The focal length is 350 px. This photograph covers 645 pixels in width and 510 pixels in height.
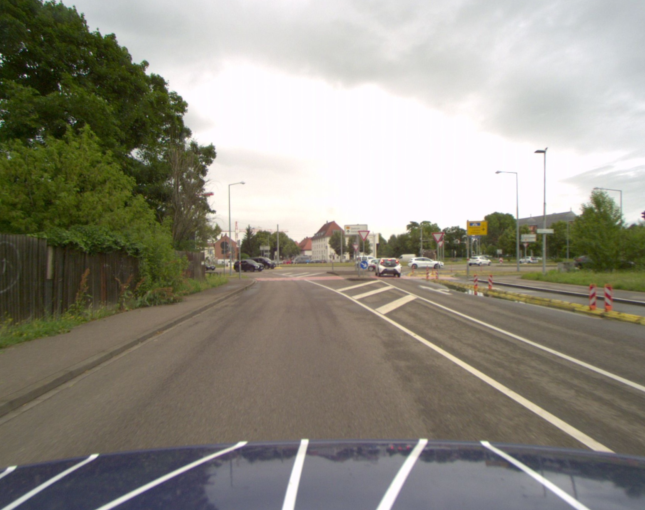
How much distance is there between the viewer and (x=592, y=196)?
27288 mm

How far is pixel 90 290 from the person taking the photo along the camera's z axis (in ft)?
30.2

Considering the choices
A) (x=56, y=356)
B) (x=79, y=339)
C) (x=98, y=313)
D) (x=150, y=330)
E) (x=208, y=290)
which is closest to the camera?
(x=56, y=356)

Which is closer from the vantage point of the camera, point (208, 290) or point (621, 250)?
point (208, 290)

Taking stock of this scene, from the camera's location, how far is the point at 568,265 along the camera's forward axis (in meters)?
26.5

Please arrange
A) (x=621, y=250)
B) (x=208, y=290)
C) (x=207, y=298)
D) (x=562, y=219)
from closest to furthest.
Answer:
(x=207, y=298)
(x=208, y=290)
(x=621, y=250)
(x=562, y=219)

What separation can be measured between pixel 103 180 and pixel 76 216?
9.07 ft

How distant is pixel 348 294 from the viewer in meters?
15.8

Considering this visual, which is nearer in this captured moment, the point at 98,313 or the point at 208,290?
the point at 98,313

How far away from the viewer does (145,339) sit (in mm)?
7111

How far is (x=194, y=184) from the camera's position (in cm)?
1974

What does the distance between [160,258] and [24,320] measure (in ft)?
19.8

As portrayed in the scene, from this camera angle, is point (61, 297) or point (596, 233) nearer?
point (61, 297)

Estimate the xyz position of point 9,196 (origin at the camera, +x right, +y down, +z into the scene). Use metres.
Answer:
(-10.43, -1.92, 11.16)

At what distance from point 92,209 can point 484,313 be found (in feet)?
44.2

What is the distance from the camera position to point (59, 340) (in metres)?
6.80

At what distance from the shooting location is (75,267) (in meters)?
8.47

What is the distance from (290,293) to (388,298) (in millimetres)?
5752

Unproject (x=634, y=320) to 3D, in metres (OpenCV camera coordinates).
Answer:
(7.38, 1.58, 8.70)

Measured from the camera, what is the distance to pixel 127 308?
10163 millimetres

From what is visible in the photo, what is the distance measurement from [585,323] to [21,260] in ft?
44.2

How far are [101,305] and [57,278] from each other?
2.07 m

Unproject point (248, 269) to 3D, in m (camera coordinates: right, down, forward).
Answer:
(-10.11, 2.03, 46.49)
